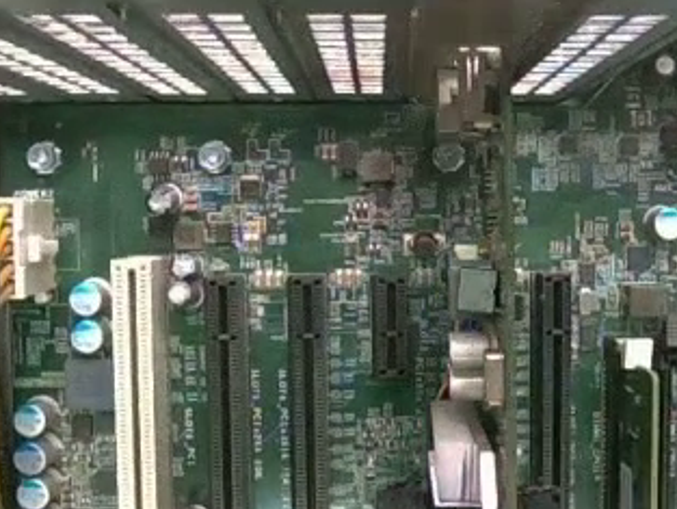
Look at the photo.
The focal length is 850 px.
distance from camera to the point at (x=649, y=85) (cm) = 21.1
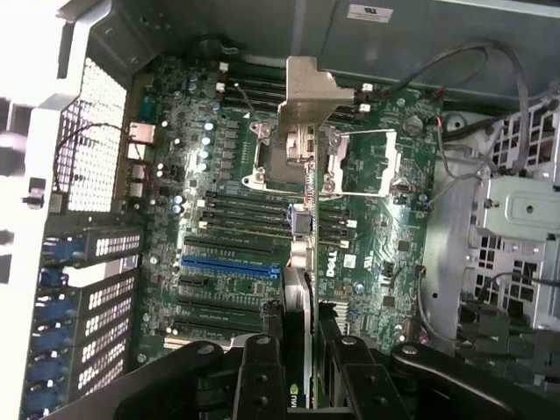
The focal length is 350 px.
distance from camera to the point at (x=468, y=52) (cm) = 27.9
